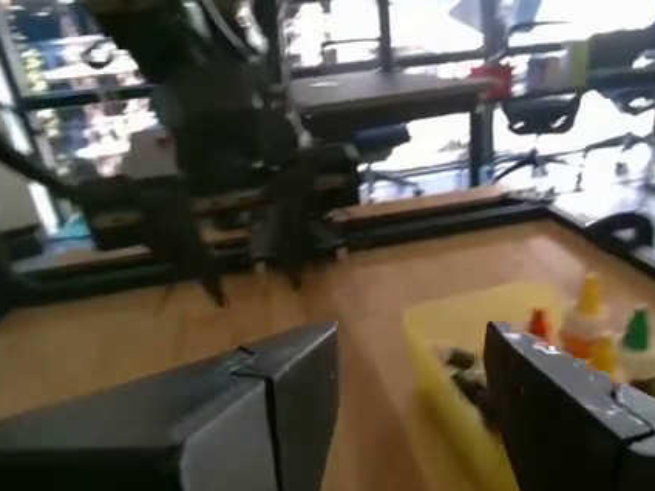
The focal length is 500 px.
<question>Give me the range from the camera to pixel <541, 249>. Report lengths in cm.</question>
<answer>61.8</answer>
<question>what's the real distance pixel <391, 281> to pixel <541, 249>
Report lengths in cm.</question>
<answer>20.4</answer>
<question>Depth to pixel <189, 87>, please. Report lengths in cm.</question>
<answer>30.8</answer>
<question>distance from pixel <37, 291> to pixel <323, 212> (cm)?</question>
<answer>43.7</answer>
